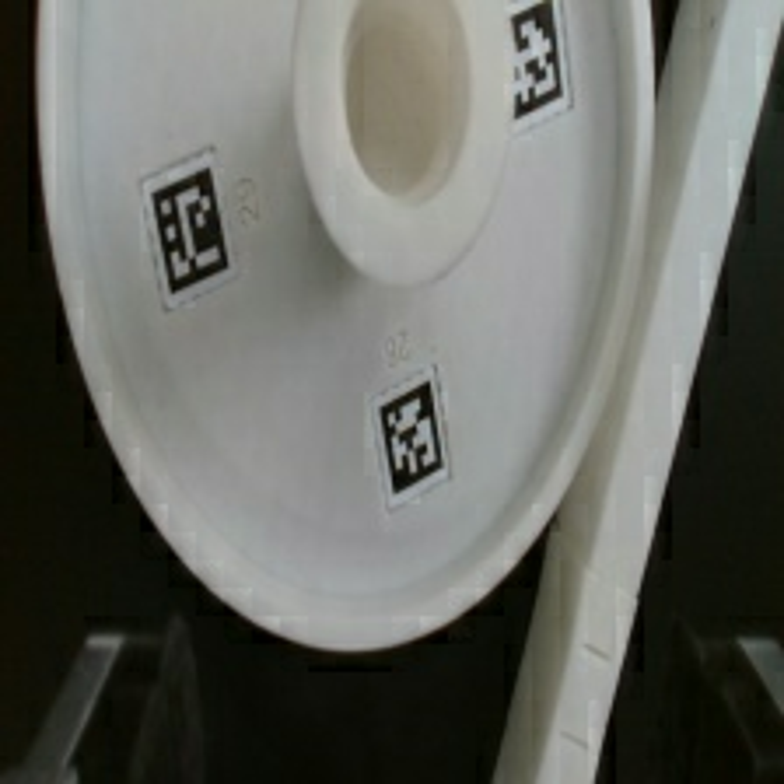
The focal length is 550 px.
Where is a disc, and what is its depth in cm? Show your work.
Location: (348, 460)
Edges: (71, 325), (624, 325)
Size in pixels = 624 - 71 = 553 px
Actual size ≈ 19.0 cm
Distance = focal length × actual size / size in pixels = 550 × 19.0 / 553 = 18.9 cm
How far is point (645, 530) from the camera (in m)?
0.201
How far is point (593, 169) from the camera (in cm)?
20.8
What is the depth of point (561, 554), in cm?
21.5
